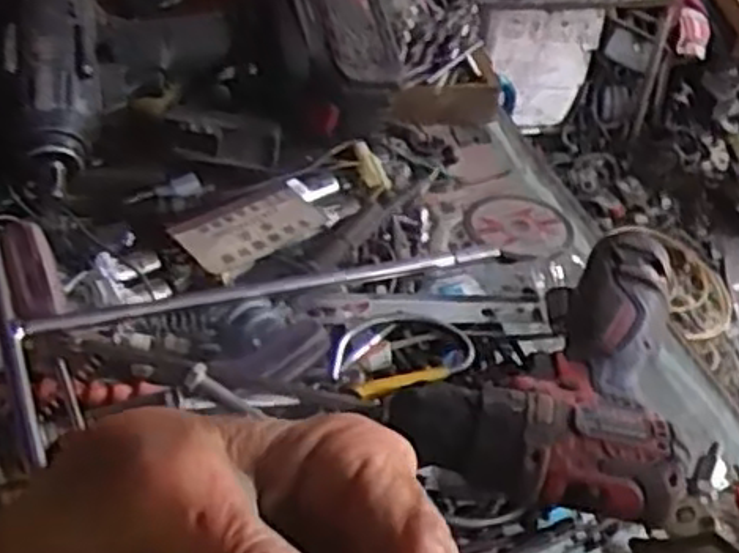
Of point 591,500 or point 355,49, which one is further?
point 355,49

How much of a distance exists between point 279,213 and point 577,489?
0.897 ft

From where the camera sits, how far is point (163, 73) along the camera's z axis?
2.203 feet

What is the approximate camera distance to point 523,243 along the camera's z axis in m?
0.673

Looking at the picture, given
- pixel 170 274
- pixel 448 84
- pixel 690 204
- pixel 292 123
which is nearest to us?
pixel 170 274

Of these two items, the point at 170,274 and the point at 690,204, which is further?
the point at 690,204

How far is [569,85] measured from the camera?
7.473 feet

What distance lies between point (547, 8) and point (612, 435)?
179.2cm

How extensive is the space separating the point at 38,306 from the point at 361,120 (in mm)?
270

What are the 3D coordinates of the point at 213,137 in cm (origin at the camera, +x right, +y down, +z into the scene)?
(-10.1, -9.0, 63.4)

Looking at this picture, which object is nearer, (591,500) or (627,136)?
(591,500)

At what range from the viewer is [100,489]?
8.89 inches

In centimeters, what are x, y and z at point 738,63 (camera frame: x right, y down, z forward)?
(98.7, -56.9, 255.0)

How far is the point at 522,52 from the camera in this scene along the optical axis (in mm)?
2164

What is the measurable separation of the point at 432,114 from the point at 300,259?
0.217 m

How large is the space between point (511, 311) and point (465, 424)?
0.549 feet

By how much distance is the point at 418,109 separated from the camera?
31.04 inches

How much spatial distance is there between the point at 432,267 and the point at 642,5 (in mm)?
1812

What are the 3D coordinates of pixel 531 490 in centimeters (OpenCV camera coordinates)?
(7.7, 10.1, 46.1)

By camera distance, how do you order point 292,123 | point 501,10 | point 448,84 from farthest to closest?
1. point 501,10
2. point 448,84
3. point 292,123

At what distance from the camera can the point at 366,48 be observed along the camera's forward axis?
2.215ft

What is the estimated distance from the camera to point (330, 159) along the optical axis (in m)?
0.701

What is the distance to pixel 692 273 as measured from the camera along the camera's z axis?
2267mm
